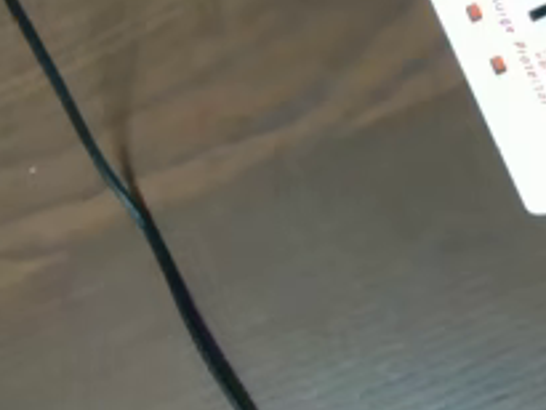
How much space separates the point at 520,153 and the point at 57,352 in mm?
227

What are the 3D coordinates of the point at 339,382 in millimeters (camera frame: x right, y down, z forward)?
(28, 73, 363)

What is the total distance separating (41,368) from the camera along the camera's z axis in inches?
16.15

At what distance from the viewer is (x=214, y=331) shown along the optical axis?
1.253 ft

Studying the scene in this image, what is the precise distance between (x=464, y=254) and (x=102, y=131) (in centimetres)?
17.1

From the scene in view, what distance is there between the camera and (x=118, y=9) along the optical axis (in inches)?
15.53

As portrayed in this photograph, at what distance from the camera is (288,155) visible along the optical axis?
36.9 cm

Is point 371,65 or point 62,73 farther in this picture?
point 62,73

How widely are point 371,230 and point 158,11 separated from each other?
13.7 centimetres

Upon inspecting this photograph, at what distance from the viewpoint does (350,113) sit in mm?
359

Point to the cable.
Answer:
[163, 256]

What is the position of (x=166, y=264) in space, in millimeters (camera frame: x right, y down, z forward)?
(-46, 26, 387)

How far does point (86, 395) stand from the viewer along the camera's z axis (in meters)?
0.40

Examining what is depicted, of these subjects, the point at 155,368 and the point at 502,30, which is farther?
the point at 155,368

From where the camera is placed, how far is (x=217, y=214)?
1.247 ft

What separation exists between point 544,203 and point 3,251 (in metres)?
0.25

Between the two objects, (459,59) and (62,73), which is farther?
(62,73)

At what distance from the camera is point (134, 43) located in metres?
0.39
